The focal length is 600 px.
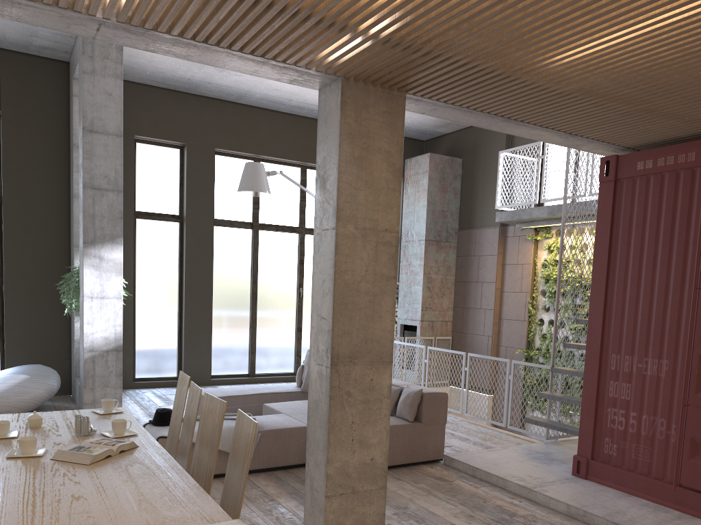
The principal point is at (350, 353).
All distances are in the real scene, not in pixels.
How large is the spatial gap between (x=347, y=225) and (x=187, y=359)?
7363mm

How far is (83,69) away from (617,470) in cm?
788

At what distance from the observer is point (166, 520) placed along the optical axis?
246cm

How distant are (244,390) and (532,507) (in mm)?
4187

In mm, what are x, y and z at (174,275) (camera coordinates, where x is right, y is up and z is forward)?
(-3152, 1391, 10734)

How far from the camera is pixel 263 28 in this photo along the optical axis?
131 inches

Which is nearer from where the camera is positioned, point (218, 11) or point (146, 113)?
point (218, 11)

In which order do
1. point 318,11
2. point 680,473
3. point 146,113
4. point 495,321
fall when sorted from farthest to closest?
1. point 495,321
2. point 146,113
3. point 680,473
4. point 318,11

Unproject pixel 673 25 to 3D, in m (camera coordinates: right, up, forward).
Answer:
(1.66, 1.68, 3.08)

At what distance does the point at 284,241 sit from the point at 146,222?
103 inches

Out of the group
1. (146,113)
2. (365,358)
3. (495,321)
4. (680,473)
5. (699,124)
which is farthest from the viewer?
(495,321)

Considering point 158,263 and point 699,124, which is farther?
point 158,263

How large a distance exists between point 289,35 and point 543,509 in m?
4.23

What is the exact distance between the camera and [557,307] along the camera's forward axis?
23.5ft

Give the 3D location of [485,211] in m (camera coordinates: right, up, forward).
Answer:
(2.55, 2.66, 11.31)

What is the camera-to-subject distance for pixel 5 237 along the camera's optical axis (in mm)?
8935

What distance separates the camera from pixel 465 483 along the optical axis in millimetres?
5927

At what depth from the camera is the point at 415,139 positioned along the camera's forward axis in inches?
502

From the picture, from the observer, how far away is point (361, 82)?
4.07m

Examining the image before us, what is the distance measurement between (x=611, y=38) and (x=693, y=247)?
94.1 inches

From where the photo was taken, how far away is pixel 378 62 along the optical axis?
3.77 metres

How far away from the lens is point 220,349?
11.3 meters

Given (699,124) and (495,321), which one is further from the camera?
(495,321)
